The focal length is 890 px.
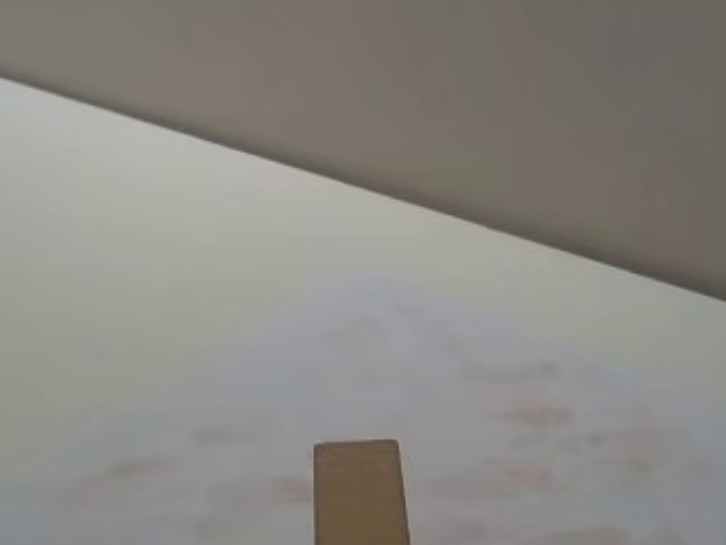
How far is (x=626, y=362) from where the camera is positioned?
15.13 inches

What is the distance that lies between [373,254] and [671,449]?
177mm

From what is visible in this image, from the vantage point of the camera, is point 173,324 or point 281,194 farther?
point 281,194

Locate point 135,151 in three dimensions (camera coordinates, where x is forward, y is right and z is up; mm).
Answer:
(536, -137, 72)

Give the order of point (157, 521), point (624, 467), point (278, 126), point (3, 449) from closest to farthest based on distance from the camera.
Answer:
point (157, 521) → point (3, 449) → point (624, 467) → point (278, 126)

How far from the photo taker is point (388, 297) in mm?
415

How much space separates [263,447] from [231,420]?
0.065 feet

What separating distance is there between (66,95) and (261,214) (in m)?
0.215

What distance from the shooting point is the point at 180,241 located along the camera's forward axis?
44.8 centimetres

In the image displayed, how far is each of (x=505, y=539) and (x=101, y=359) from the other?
176mm

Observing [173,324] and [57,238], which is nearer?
[173,324]

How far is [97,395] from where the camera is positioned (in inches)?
13.17

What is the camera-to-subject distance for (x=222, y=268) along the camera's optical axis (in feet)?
1.399

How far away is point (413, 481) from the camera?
308mm

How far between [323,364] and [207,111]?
0.816 feet

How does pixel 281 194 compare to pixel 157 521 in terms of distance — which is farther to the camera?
pixel 281 194

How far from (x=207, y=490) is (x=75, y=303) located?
0.444 ft

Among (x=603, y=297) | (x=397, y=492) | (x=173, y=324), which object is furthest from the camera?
(x=603, y=297)

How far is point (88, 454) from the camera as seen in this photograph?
12.04 inches

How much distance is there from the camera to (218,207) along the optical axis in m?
0.483

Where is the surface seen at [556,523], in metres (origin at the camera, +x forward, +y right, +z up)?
(0.296, 0.066, -0.086)

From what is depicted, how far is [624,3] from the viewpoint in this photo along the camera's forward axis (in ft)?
1.362

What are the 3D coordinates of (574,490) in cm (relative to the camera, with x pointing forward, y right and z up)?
(31.2, 7.6, -7.8)
